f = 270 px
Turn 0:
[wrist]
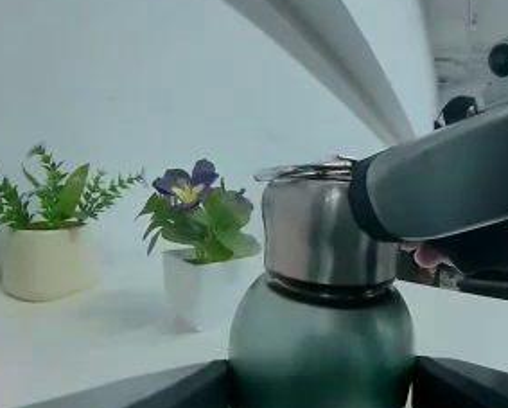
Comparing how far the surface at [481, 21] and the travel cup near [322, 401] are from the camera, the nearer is the travel cup near [322, 401].
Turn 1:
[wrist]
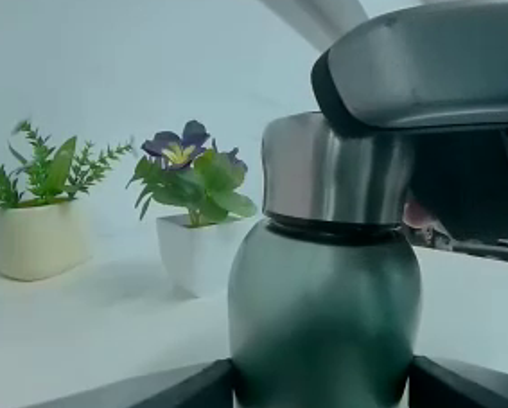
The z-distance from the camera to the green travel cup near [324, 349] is 6.1 cm.
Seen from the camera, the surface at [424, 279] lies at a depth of 26.7 cm.
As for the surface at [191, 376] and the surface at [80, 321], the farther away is the surface at [80, 321].
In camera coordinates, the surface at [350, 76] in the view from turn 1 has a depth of 5.5 cm.
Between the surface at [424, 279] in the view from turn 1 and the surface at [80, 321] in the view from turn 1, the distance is 35.1 cm.
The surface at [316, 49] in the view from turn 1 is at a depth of 91.7 cm.
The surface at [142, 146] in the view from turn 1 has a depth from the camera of 21.7 cm.
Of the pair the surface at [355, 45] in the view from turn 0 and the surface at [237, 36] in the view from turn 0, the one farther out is the surface at [355, 45] in the view from turn 0.
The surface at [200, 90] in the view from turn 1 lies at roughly 57.2 cm from the camera.
